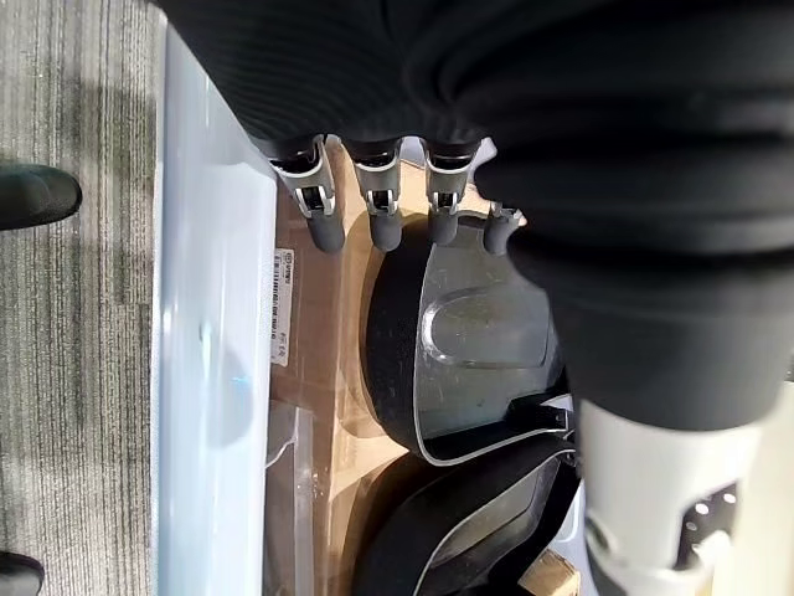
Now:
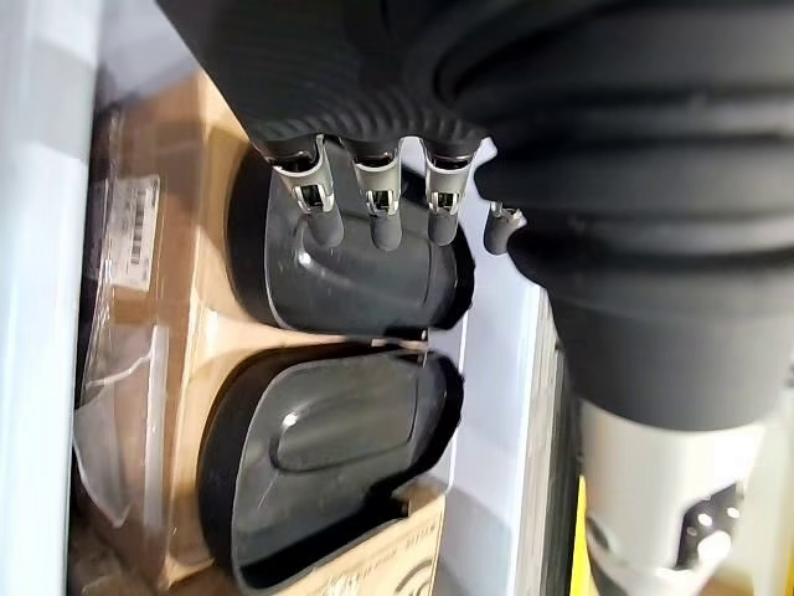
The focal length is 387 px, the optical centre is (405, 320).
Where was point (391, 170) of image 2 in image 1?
on the gripper
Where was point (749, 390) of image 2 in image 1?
on the gripper
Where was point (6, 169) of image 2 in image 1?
[170, 279]
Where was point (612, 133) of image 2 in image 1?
on the gripper
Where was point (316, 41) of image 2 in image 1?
on the gripper
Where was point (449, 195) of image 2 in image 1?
on the gripper
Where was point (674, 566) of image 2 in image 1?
on the gripper
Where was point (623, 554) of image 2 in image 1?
on the gripper
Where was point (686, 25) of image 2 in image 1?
on the gripper
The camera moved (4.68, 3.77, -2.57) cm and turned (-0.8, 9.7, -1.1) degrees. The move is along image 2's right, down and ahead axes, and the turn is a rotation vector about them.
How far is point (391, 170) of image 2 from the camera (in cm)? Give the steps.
Match in image 1: it moves with the camera, so can't triangulate
Depth: about 14.6 cm
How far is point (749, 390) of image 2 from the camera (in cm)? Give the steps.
Match in image 1: it moves with the camera, so can't triangulate
Depth: about 5.2 cm
